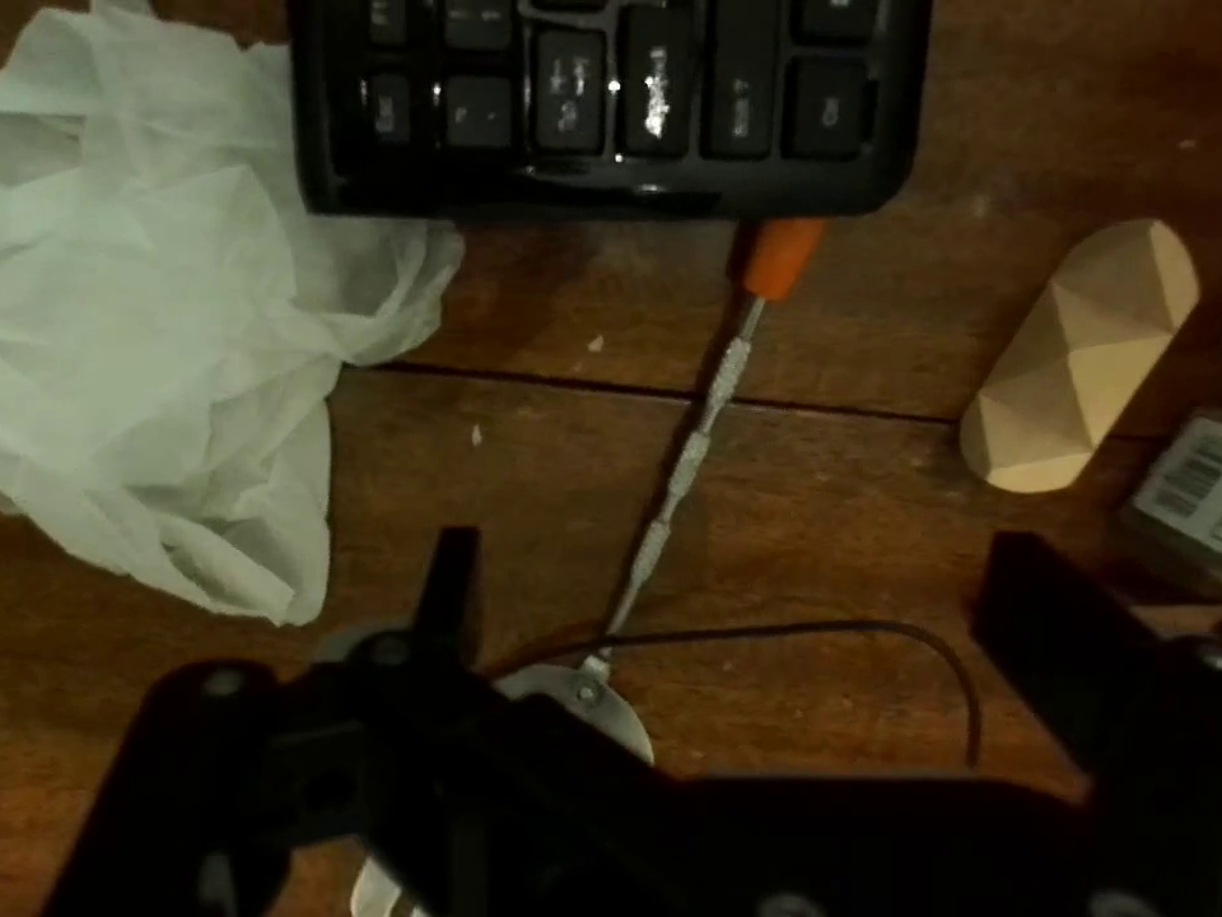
The maximum extent of the wooden block at pixel (x=1078, y=355) is roughly 75mm.
distance from the crumpled white sheet at pixel (x=139, y=319) to the thin metal shaft at pixel (x=680, y=484) is roughly 142mm
Comparing the thin metal shaft at pixel (x=680, y=484) and the crumpled white sheet at pixel (x=139, y=319), the more distant object is the thin metal shaft.
The wooden block at pixel (x=1078, y=355) appears at a camera distance of 237mm.
